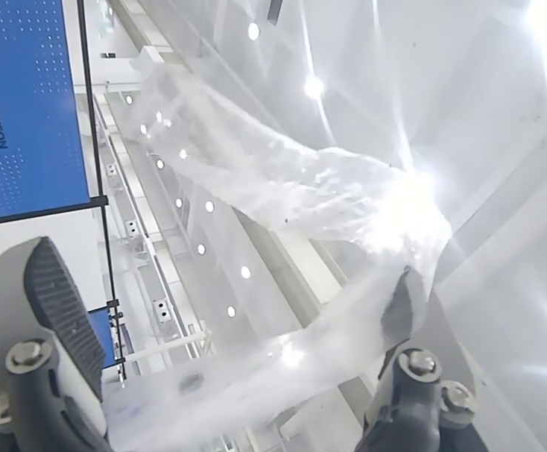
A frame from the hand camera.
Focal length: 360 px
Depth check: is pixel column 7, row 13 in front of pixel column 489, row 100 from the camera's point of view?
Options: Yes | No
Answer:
Yes
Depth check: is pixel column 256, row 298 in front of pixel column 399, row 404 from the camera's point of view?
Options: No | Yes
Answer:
No
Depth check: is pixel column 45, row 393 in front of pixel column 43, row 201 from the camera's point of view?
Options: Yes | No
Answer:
Yes
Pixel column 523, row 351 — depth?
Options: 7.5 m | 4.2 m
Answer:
4.2 m
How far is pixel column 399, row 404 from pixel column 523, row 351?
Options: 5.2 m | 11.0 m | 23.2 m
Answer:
5.2 m
